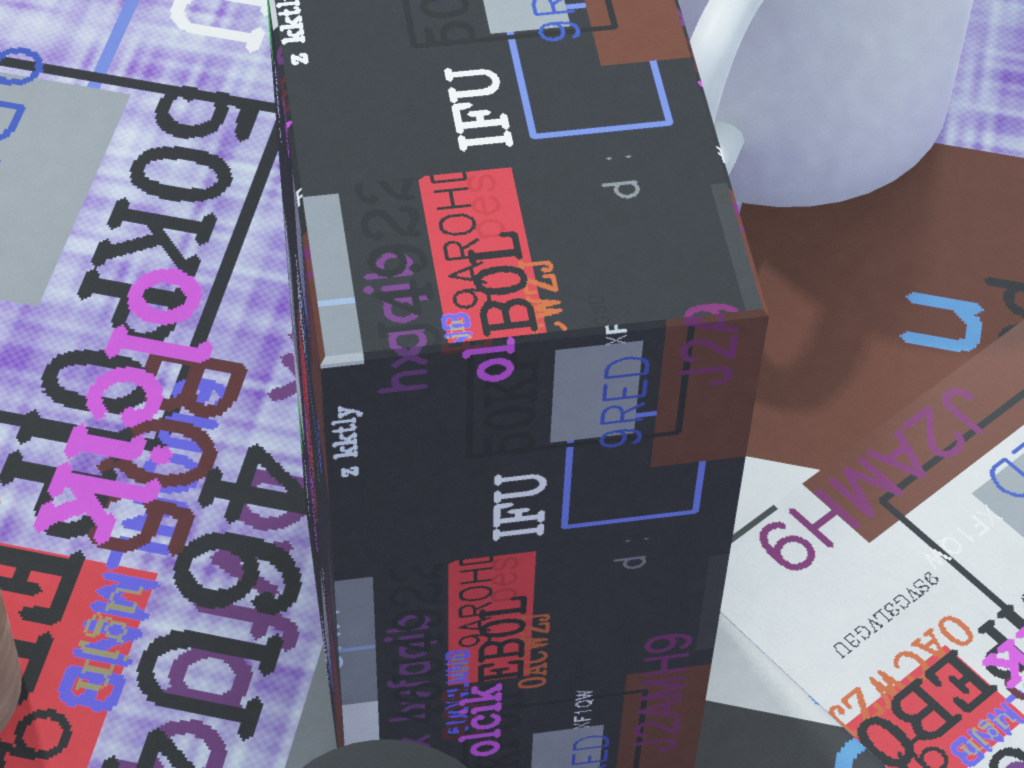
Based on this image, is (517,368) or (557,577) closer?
(517,368)

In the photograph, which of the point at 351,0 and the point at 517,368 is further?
the point at 351,0

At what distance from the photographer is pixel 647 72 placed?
382mm

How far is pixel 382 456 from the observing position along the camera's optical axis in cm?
36.5

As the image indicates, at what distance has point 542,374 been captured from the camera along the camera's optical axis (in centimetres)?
35.5

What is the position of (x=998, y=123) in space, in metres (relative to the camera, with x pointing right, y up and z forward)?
(0.118, 0.063, 0.593)

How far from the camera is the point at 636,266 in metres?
0.357

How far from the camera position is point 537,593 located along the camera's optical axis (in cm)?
40.1

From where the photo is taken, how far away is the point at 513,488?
377mm

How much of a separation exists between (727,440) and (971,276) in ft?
0.667

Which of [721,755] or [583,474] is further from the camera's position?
[721,755]

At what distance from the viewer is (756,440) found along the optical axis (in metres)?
0.532

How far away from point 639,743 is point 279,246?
0.559 ft

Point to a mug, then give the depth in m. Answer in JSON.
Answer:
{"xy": [824, 90], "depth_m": 0.544}

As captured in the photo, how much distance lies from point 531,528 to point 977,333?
19.8cm

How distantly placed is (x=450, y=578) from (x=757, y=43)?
188mm

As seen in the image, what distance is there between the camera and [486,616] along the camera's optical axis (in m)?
0.404

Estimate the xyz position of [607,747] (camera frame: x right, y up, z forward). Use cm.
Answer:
(1.7, -6.6, 44.6)
